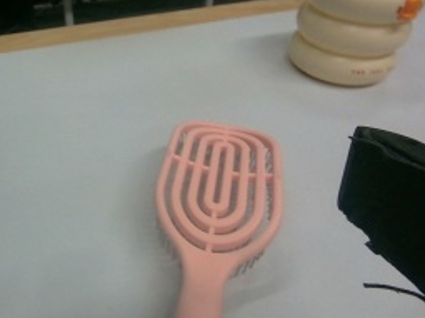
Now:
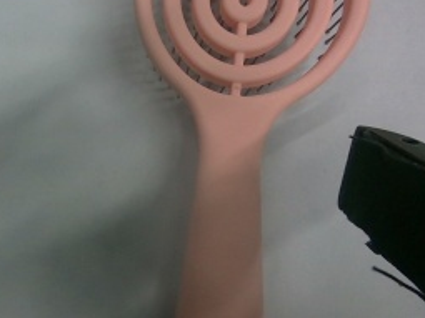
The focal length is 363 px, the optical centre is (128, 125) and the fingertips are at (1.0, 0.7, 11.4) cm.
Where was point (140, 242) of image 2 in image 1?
out of view
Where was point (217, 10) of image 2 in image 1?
[200, 204]
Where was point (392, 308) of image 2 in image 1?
out of view
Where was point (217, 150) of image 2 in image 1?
[193, 283]
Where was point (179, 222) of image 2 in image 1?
out of view
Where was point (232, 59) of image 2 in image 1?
[207, 230]
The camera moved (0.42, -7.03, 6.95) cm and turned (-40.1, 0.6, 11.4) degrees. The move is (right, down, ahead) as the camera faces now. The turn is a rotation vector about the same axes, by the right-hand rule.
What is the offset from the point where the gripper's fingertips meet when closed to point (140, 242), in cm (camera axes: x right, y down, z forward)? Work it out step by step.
Same point in image 1: out of view, so can't triangulate
Depth by eye ≈ 13.7 cm
Right of the camera = (x - centre x) · depth / focal length = (140 - 128) · 13.7 / 363 = 0.5 cm
Down from the camera = (y - centre y) · depth / focal length = (242 - 125) · 13.7 / 363 = 4.4 cm
Offset = (right, down, depth) - fingertips = (0.5, 4.4, 13.7) - (1.0, 0.7, 11.4) = (-0.5, 3.7, 2.3) cm
Would the fingertips close on that exact spot? no
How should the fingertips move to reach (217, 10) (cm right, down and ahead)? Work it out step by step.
Same point in image 1: (200, 204)
Lens distortion: small
Corrected for the turn = (200, 204) rotated by (40.1, -0.6, -11.4) degrees = (192, -83)
Shift in y = -83 - 10 = -93 px
Pixels from centre = -83 - 125 = -208 px
Depth = (focal length · move down - pixels from centre · move ahead) / shift = (363 · (-7.03) - (-208) · 6.95) / (-93) = (-2551.89 - (-1445.6)) / (-93) = -1106.29 / (-93) = 11.9 cm
Right of the camera = (x - centre x) · depth / focal length = (217 - 128) · 11.9 / 363 = 2.9 cm
Down from the camera = (y - centre y) · depth / focal length = (10 - 125) · 11.9 / 363 = -3.8 cm
Offset = (right, down, depth) - fingertips = (2.9, -3.8, 11.9) - (1.0, 0.7, 11.4) = (1.9, -4.5, 0.5) cm
Would the fingertips close on that exact spot? no
